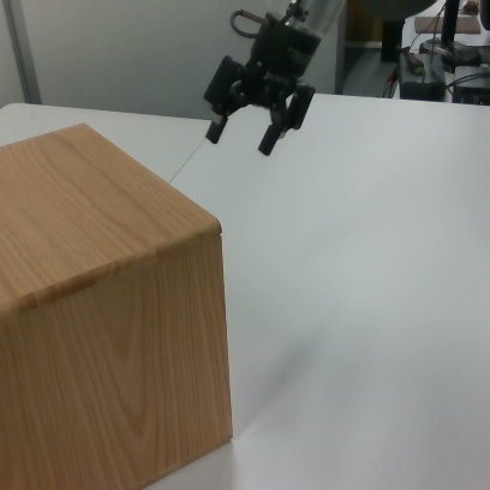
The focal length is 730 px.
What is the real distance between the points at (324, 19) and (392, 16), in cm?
11.0
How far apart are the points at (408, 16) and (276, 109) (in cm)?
23.6
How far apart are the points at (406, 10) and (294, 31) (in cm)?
19.5
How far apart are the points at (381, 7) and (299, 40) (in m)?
0.130
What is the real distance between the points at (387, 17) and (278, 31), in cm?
14.6
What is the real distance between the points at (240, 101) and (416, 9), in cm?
23.7
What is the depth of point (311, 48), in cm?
88.0
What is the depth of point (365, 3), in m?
0.764
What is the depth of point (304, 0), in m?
0.839
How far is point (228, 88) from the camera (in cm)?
88.7
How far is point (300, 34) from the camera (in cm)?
91.7
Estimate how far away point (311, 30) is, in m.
0.872
